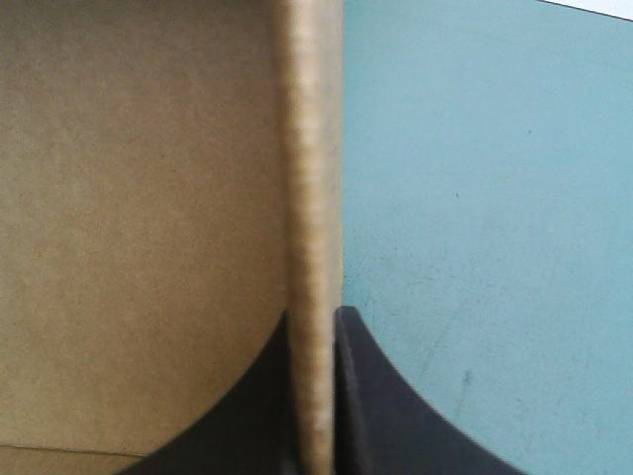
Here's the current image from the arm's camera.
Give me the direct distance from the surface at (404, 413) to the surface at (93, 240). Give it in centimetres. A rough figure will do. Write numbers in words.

Fourteen centimetres

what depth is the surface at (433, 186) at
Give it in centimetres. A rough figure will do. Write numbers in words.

Forty-two centimetres

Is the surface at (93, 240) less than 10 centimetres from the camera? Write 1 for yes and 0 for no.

0

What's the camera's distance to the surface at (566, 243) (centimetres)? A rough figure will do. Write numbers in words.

Forty centimetres

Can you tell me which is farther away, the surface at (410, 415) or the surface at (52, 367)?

The surface at (52, 367)

